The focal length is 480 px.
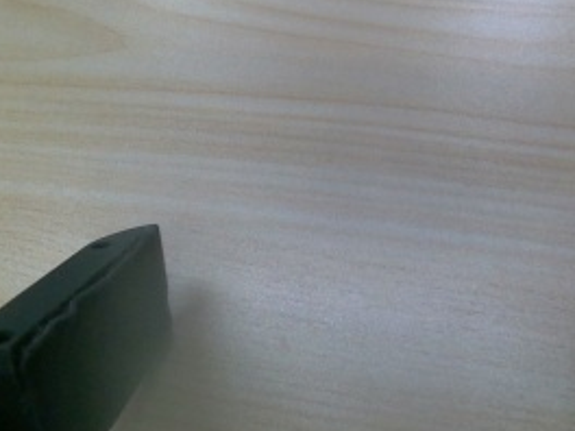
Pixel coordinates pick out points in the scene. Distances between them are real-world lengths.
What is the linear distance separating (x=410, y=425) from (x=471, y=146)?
0.067 metres

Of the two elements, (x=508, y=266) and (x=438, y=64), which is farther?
(x=438, y=64)

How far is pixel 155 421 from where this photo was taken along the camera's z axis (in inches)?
3.82

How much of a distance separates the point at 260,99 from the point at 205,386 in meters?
0.072

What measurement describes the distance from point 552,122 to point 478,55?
0.092 feet

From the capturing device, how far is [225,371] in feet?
0.324

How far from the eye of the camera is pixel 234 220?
0.369 ft

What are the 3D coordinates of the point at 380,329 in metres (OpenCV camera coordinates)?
(0.020, 0.024, 0.098)

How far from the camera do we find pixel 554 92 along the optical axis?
0.383 ft

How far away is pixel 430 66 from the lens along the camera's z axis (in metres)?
0.125

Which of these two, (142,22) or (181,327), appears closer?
(181,327)

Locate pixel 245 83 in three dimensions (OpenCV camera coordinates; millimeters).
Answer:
(-11, -35, 129)

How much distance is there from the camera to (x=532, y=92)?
0.385ft

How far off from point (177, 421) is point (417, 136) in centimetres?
8.3

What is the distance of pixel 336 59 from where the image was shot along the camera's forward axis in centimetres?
12.9

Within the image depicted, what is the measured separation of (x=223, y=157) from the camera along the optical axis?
120 mm

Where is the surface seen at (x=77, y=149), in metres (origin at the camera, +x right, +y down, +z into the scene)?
(-0.052, -0.017, 0.127)

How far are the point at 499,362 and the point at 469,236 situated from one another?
2.8 cm

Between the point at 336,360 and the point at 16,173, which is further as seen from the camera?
the point at 16,173

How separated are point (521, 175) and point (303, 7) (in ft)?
0.260

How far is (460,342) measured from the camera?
0.095 m
